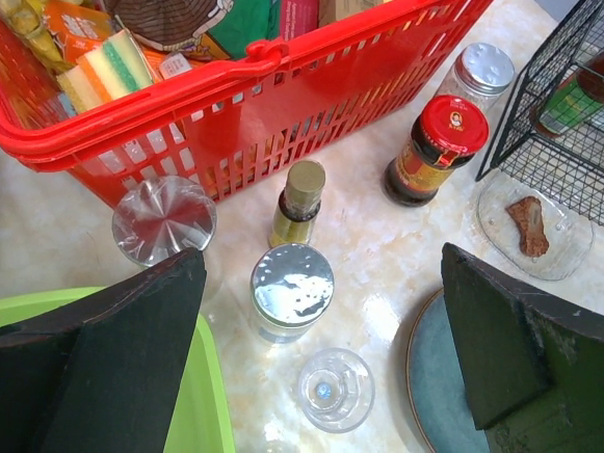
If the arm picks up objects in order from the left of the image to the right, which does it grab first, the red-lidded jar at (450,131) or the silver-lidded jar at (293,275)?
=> the silver-lidded jar
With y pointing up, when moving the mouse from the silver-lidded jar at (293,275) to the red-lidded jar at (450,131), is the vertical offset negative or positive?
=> positive
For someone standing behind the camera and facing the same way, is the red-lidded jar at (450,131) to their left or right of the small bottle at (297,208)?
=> right
